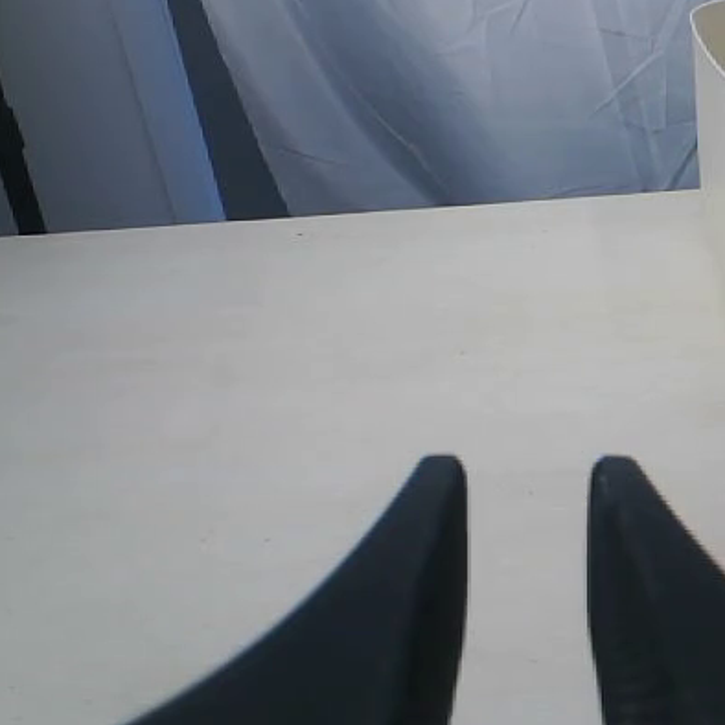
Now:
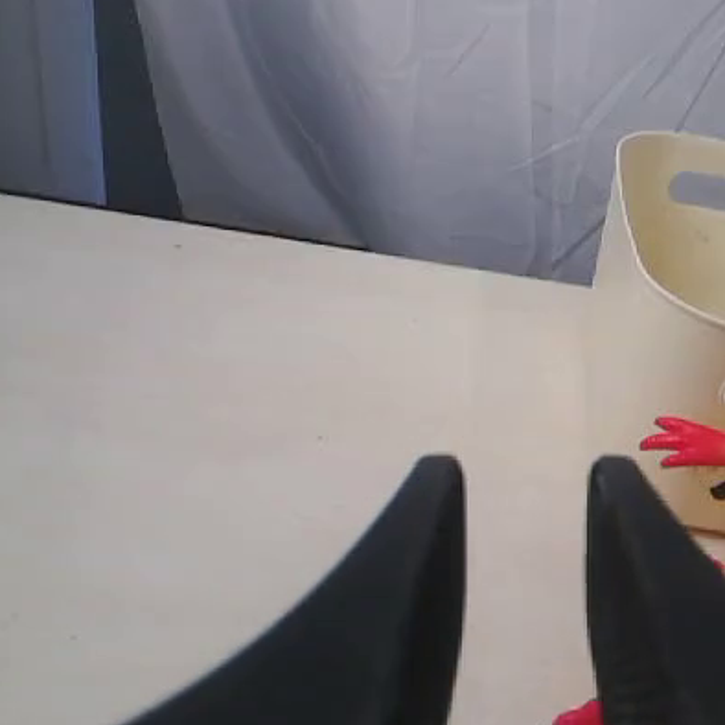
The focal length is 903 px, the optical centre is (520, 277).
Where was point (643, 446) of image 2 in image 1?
out of view
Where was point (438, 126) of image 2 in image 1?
[517, 82]
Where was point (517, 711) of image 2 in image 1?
[712, 532]
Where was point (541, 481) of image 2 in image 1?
[689, 345]
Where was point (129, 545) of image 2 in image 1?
[306, 462]
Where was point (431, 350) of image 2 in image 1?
[553, 264]
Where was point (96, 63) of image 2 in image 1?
[198, 119]
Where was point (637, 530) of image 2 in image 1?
on the gripper
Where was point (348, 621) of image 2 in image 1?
on the gripper
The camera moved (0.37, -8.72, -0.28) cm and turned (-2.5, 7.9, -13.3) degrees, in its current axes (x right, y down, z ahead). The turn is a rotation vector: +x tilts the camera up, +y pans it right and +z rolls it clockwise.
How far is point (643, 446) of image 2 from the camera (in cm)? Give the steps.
Same point in image 1: out of view, so can't triangulate
Depth by eye ≈ 42.1 cm
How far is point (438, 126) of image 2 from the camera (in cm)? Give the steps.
Same point in image 1: (517, 82)
Lens distortion: small
Corrected for the turn = (517, 82) rotated by (2.5, -7.9, 13.3) degrees = (443, 29)
Parallax in y = 29 - 126 = -97 px
Pixels from centre = 29 - 277 = -248 px
Depth = (focal length * move down - pixels from centre * move ahead) / parallax = (903 * (-8.72) - (-248) * (-0.28)) / (-97) = (-7874.16 - 69.44) / (-97) = -7943.6 / (-97) = 81.9 cm
